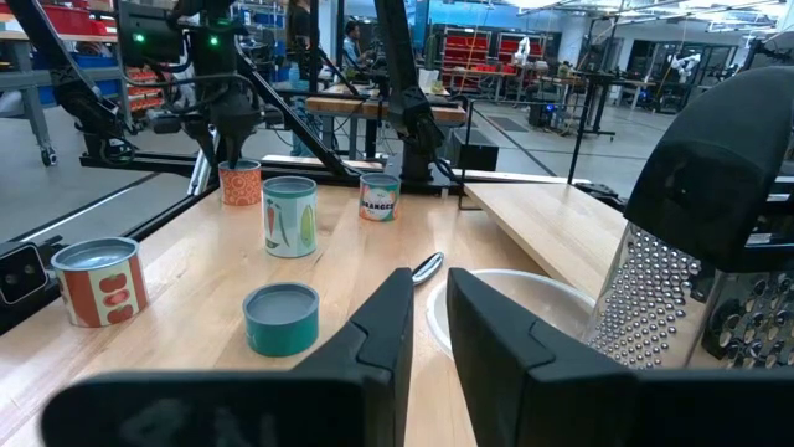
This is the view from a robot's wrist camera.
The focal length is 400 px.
**Question:** Tap the veg can at (290, 191) on its side farthest from the small orange-lettered can at (97, 265). Does it scoot right or left as the camera sees it?
**Answer:** left

**Question:** If the grater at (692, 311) and the veg can at (290, 191) were packed in a box in reverse order from how the photo shows them, which side would the veg can at (290, 191) be on, right or left?
**Answer:** right

**Question:** Does the left half of the photo contain more or less of the grater than the right half?
**Answer:** less

**Question:** In pixel coordinates with the origin at the top-left and y increasing downward, which has the smaller y value: the veg can at (290, 191) or the grater?
**Answer:** the veg can

**Question:** With a dark bar growing down from the image's top, would the veg can at (290, 191) stay uncovered longer than the grater?
**Answer:** no

